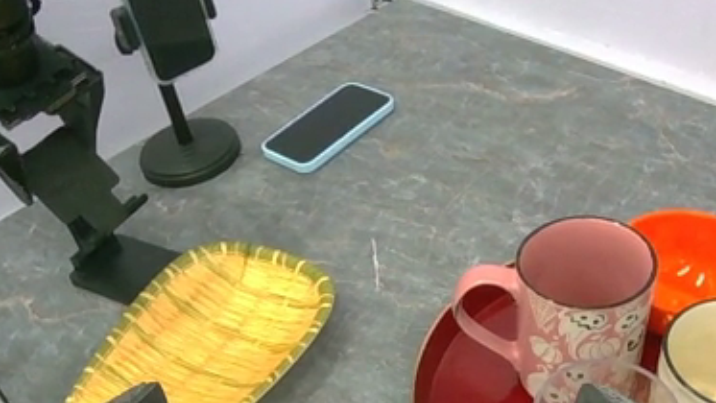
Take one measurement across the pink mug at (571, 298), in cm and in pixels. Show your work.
True size ≈ 13.1 cm
Opposite edges: (465, 331), (654, 274)
Size in the image = √((654 - 465)² + (331 - 274)²) = 197 px
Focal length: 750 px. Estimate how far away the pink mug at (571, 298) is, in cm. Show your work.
Distance from the camera = focal length · true size / size in the image = 750 · 13.1 / 197 = 49.9 cm
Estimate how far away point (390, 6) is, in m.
1.030
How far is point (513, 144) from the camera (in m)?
0.774
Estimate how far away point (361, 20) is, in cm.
101.5
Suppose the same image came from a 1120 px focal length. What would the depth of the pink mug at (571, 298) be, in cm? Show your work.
Distance from the camera = focal length · true size / size in the image = 1120 · 13.1 / 197 = 74.5 cm
